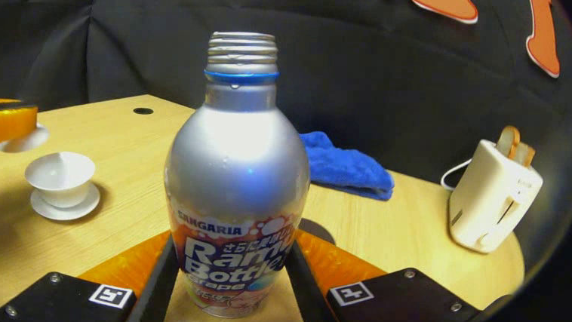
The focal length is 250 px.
(1) What distance is point x=371, y=33 from the camera at? Measure in inches. Tell me briefly.
Solution: 14.0 inches, roughly.
(2) Let me know the depth of point x=157, y=276. Measure in inches. Tell me briefly.
Solution: Its depth is about 3.5 inches.
(3) So how far away from us is point x=288, y=186 in this picture? Measure in inches. Tell me briefly.
Solution: That's 3.5 inches.
